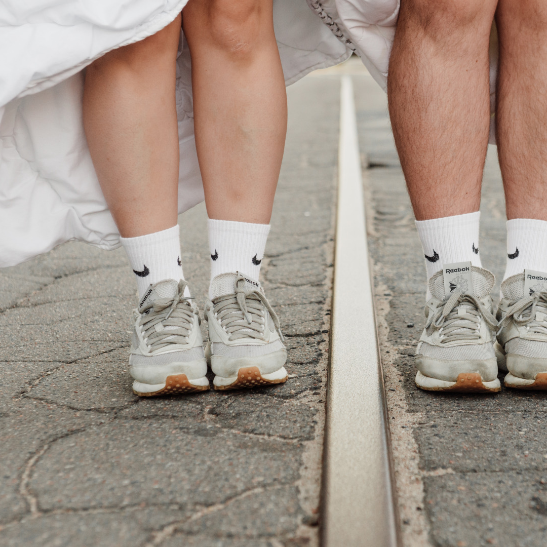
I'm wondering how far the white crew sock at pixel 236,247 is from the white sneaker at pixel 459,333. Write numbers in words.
one foot

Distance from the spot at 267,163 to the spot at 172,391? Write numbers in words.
one foot

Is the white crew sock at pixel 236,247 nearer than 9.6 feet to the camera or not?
yes

